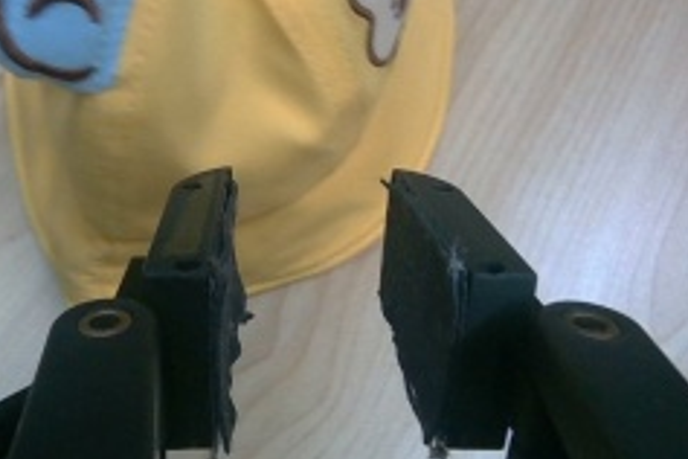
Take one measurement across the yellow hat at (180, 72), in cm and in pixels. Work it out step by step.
Actual size ≈ 18.7 cm
Edge pixels: (5, 82), (452, 59)
Size in the image = √((452 - 5)² + (82 - 59)²) = 448 px
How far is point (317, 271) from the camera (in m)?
0.238
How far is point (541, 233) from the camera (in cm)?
24.5
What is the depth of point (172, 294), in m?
0.078
